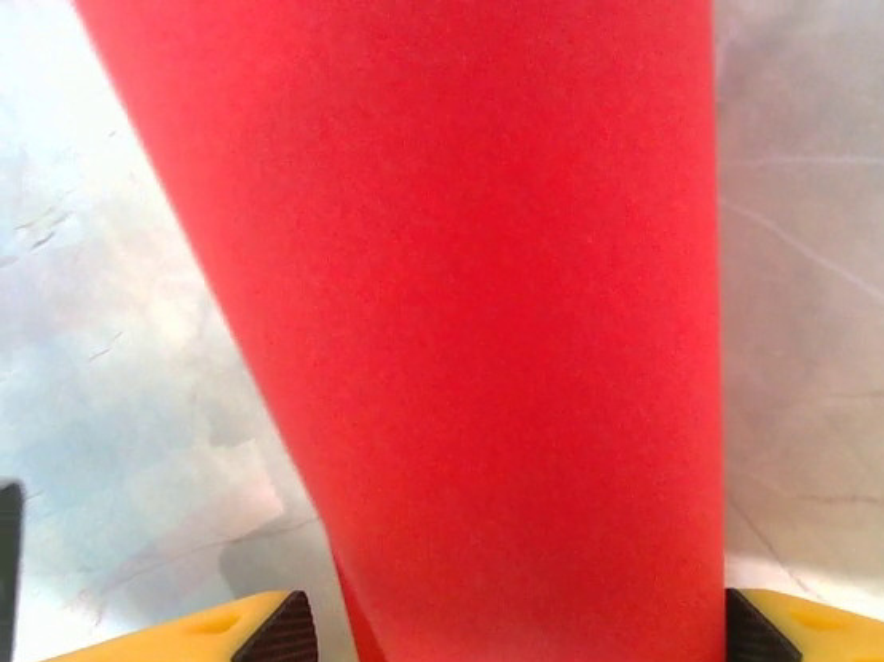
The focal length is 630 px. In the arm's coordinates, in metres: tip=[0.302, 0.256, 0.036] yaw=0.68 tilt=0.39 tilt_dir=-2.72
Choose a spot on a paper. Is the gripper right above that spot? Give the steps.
Paper: pixel (479, 319)
Where the gripper would land: (564, 528)
Offset right in the picture: about 0.003 m
Offset up in the picture: about 0.050 m
Picture right, in the arm's axes = (cos(yaw), sin(yaw)) = (cos(0.68), sin(0.68)) = (0.778, 0.629)
Picture up, in the arm's axes = (-sin(yaw), cos(yaw)) = (-0.629, 0.778)
Move = offset right * picture right + offset up * picture up = 0.003 * (0.778, 0.629) + 0.050 * (-0.629, 0.778) = (-0.029, 0.041) m
Target = tip + move = (0.302, 0.256) + (-0.029, 0.041) = (0.273, 0.297) m
Distance to move = sqrt((-0.029)^2 + 0.041^2) = 0.050 m
Lined up (within 0.02 m)? 0.050 >= 0.02, so no
